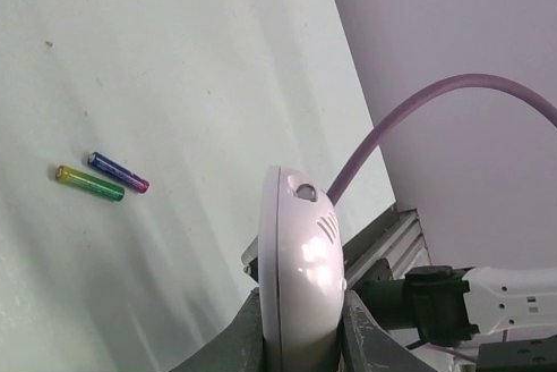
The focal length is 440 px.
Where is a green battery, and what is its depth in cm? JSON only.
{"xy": [66, 176], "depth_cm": 26.9}
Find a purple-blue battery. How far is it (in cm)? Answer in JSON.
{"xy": [99, 162], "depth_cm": 28.9}
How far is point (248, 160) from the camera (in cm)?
43.6
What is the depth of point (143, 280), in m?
0.308
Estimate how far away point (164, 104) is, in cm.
35.6
